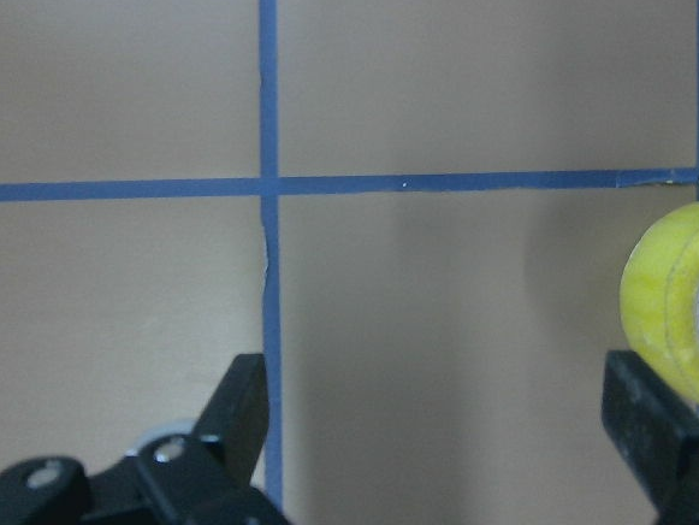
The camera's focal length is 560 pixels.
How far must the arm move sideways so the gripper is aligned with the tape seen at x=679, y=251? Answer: 124 mm right, approximately.
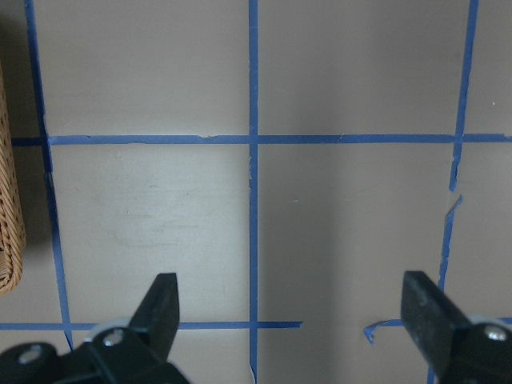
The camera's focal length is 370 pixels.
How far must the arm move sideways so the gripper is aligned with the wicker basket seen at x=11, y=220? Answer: 272 mm left, approximately.
